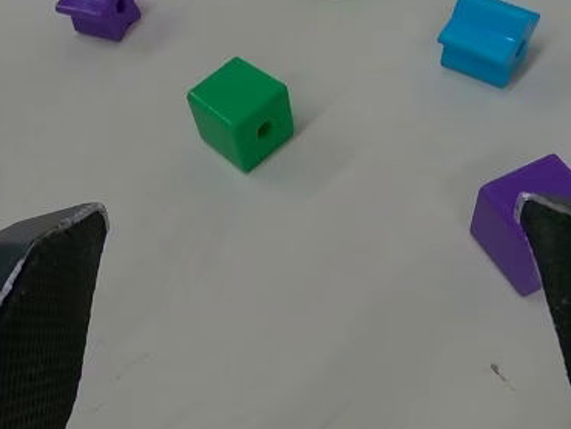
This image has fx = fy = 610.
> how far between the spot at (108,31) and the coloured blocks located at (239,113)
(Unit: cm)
About 11.4 centimeters
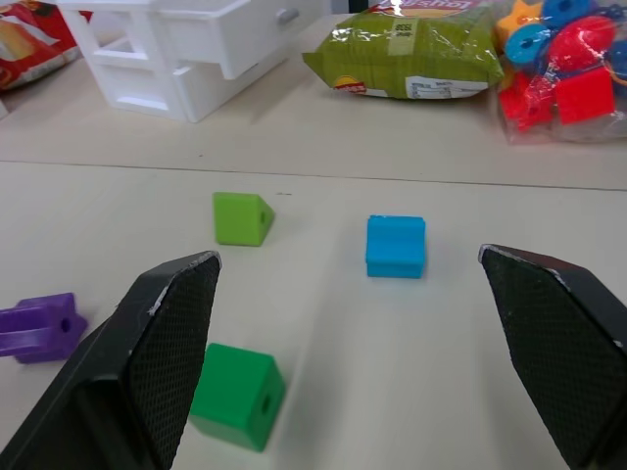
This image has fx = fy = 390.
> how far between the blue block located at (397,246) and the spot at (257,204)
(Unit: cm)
About 8.4 centimeters
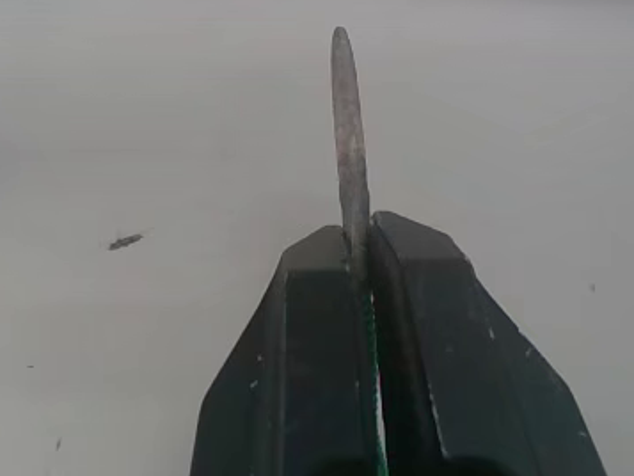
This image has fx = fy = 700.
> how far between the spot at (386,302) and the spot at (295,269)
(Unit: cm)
About 1.1 centimeters
